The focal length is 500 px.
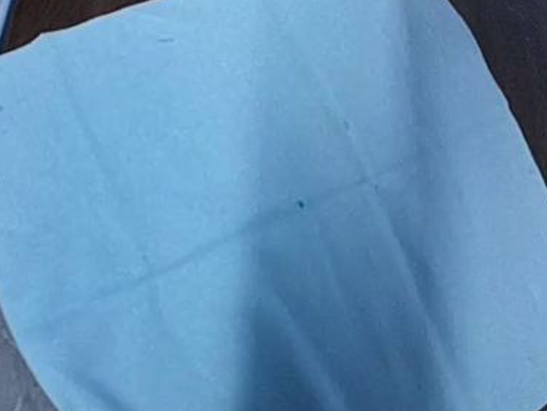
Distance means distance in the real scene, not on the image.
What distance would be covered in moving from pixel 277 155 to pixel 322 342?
0.042m

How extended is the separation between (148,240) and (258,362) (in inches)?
1.34

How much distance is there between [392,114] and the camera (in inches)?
4.76

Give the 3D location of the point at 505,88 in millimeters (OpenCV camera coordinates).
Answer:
(68, -35, 133)

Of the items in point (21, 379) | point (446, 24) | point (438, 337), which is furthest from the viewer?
point (446, 24)

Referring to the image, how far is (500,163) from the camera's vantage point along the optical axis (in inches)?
4.95

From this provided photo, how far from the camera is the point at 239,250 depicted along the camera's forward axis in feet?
0.341

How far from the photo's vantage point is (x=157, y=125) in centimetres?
10.7

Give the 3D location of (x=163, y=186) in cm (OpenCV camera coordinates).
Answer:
(-2.3, -0.4, 10.4)

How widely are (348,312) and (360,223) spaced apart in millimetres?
20

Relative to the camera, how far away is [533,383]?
114mm

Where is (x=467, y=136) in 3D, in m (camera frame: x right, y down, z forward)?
(0.052, -0.019, 0.125)

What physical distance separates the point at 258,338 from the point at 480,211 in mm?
66

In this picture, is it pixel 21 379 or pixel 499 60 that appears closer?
pixel 21 379

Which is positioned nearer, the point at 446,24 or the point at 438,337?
the point at 438,337

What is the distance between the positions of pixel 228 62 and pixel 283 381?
73 millimetres

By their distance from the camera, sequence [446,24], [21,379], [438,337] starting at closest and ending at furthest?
[21,379], [438,337], [446,24]

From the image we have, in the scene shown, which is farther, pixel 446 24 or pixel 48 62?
pixel 446 24

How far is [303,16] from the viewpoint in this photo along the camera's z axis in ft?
0.401

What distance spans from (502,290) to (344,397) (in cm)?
5.0

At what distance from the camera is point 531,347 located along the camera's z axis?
116 mm

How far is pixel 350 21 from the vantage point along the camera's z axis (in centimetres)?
12.5

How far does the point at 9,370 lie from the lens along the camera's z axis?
0.088m
